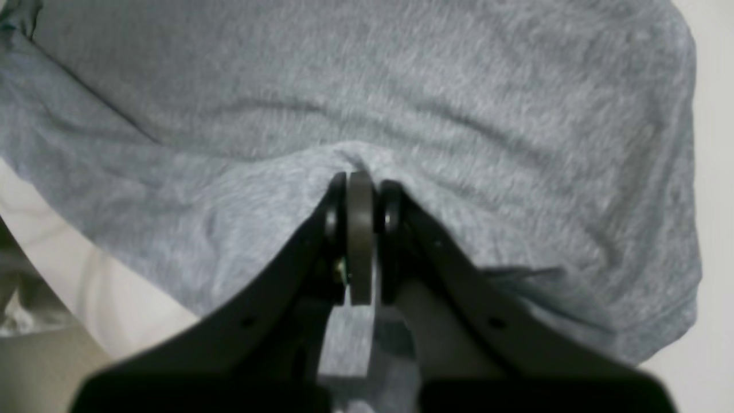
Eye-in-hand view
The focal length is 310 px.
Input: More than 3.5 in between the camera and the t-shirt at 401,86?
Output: Yep
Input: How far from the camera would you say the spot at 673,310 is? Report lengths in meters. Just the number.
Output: 0.161
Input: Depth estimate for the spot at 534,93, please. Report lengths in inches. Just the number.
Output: 7.4
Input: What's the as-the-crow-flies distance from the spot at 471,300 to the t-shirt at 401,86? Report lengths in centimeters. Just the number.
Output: 17.2
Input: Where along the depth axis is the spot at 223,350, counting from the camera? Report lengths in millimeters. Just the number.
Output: 51
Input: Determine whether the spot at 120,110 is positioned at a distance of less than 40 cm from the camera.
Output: Yep
